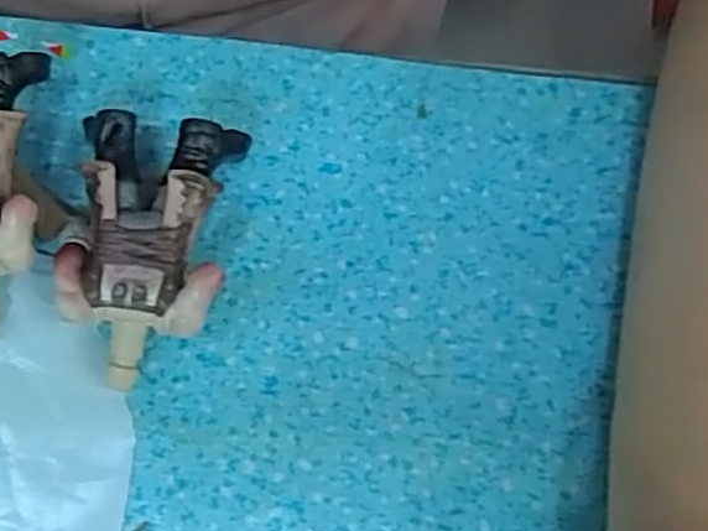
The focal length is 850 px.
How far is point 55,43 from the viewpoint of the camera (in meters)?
0.199

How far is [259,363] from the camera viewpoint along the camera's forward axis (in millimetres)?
194

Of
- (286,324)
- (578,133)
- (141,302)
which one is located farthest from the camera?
(578,133)

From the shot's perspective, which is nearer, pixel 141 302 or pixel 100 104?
pixel 141 302

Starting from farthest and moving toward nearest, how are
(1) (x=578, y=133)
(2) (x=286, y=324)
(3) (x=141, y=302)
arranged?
1. (1) (x=578, y=133)
2. (2) (x=286, y=324)
3. (3) (x=141, y=302)

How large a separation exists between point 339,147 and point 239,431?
72 millimetres

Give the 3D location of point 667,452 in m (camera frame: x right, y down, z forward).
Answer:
(0.055, 0.034, 0.177)

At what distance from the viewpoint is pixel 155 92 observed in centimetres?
20.3

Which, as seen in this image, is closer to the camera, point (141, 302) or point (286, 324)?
point (141, 302)

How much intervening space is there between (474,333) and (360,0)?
23.1cm

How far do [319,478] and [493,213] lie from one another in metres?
0.076

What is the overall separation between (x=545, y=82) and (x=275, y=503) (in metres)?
0.123

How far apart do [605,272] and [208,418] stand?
0.101 meters

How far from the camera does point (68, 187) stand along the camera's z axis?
194 millimetres

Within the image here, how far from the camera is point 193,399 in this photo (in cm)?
19.0

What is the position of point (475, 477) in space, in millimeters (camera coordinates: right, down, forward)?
(25, 47, 203)

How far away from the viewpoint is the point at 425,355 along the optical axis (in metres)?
0.207

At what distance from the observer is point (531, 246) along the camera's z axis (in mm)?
219

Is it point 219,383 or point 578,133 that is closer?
point 219,383

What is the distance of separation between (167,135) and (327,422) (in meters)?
0.077

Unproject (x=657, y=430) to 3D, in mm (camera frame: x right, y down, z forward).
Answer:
(55, 31, 181)

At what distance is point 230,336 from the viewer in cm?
19.4

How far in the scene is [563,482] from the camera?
20.8cm
